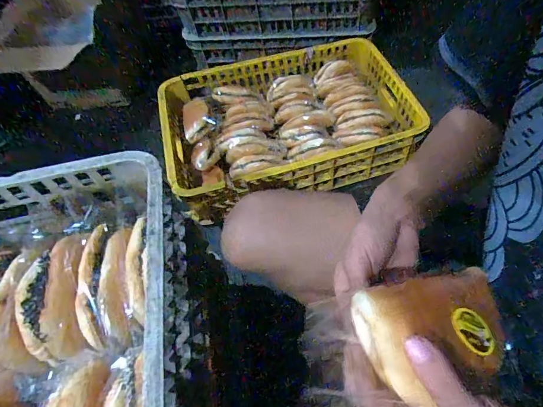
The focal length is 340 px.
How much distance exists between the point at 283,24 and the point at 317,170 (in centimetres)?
59.1

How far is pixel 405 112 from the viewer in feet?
2.744

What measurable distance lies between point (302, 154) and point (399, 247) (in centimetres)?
59.5

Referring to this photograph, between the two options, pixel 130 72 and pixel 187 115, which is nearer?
pixel 187 115

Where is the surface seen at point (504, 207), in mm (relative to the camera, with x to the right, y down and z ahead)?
(220, 3, 290)

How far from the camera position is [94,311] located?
39.2 centimetres

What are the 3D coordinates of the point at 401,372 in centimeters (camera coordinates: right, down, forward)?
(7.3, 9.5, 18.2)

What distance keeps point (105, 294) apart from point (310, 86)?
2.713 ft

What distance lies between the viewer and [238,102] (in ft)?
3.204

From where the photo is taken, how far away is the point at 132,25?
1056 millimetres

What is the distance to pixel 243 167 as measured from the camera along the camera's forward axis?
830mm

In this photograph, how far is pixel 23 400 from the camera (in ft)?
1.272

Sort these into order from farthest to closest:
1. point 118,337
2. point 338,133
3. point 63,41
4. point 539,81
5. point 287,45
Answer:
point 287,45
point 63,41
point 338,133
point 118,337
point 539,81

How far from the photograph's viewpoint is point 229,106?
3.187ft

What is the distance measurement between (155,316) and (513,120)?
1.143ft

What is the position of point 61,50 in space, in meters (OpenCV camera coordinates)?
(-0.588, -0.440, 1.038)

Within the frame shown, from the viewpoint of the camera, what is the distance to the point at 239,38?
3.723 feet

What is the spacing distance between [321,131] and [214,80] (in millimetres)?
370

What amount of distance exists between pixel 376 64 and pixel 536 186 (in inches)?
33.39

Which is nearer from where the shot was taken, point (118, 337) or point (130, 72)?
point (118, 337)

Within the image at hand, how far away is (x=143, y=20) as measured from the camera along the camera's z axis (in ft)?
3.427

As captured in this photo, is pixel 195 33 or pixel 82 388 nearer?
pixel 82 388

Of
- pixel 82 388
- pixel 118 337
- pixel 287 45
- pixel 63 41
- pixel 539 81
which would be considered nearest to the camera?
pixel 539 81
